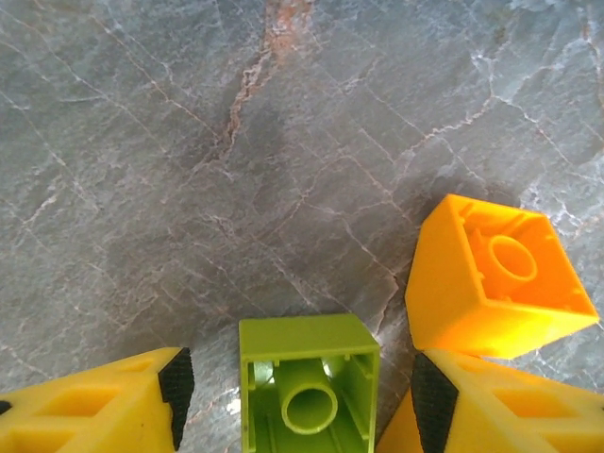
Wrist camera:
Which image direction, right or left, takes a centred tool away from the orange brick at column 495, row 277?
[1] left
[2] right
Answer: 1
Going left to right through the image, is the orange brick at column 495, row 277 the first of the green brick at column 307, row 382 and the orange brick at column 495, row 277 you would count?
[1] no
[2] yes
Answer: 1
